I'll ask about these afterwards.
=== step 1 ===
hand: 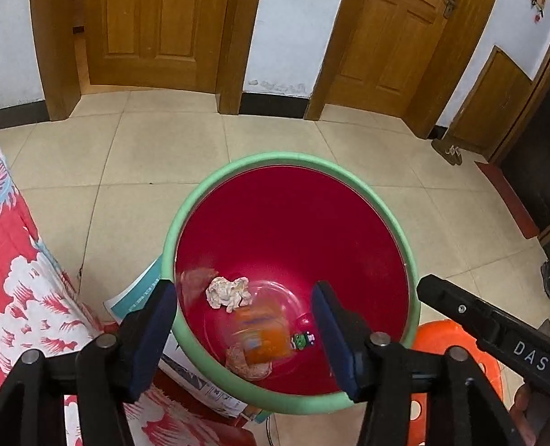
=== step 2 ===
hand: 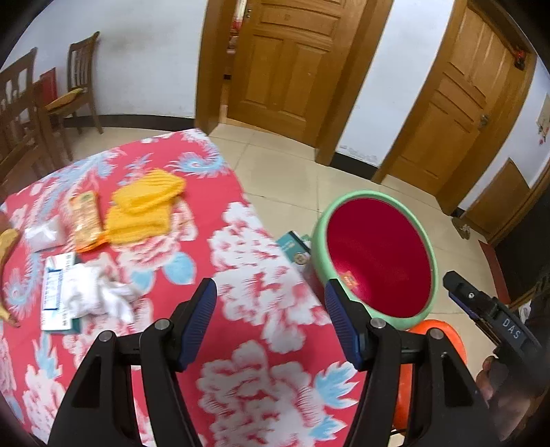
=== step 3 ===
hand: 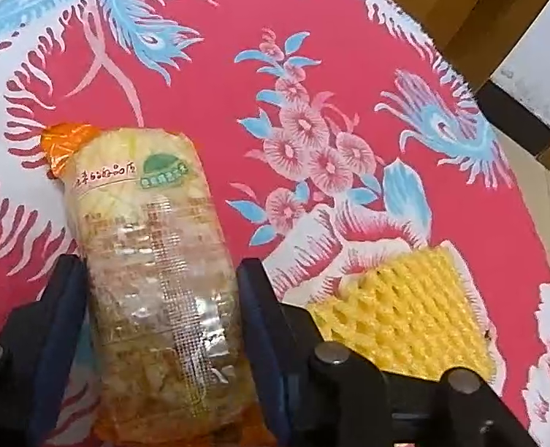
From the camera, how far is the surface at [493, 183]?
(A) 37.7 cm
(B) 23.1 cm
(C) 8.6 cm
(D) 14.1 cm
(B) 23.1 cm
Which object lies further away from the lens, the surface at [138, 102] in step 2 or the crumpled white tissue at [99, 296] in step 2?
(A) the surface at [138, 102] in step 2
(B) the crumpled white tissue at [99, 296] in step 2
(A) the surface at [138, 102] in step 2
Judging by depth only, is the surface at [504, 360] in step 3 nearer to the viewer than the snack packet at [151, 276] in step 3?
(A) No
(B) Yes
(A) No
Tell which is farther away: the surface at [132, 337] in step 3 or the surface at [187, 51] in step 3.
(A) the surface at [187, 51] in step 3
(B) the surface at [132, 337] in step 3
(A) the surface at [187, 51] in step 3
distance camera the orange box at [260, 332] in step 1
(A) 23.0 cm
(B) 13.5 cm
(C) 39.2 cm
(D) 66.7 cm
(C) 39.2 cm
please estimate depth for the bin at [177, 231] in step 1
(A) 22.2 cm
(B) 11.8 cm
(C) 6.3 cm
(A) 22.2 cm
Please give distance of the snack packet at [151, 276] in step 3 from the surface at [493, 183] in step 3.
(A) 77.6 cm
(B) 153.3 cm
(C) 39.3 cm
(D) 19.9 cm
(D) 19.9 cm
